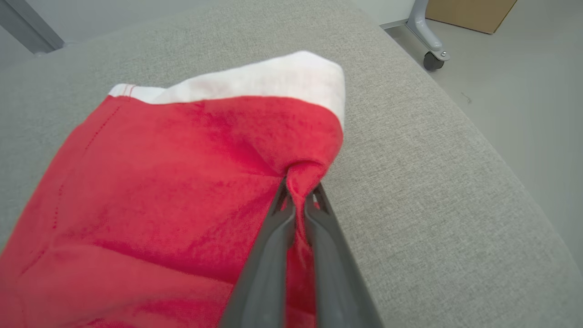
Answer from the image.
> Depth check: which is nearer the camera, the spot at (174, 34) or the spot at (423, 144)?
spot at (423, 144)
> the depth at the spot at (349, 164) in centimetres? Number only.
16.8
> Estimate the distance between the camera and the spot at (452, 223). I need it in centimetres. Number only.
15.0
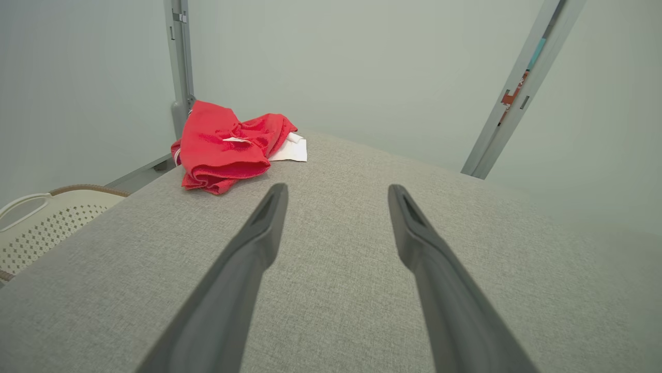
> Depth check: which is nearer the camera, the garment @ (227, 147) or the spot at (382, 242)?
spot at (382, 242)
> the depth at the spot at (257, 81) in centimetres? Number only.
82.9
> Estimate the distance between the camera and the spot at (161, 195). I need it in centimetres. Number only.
29.4
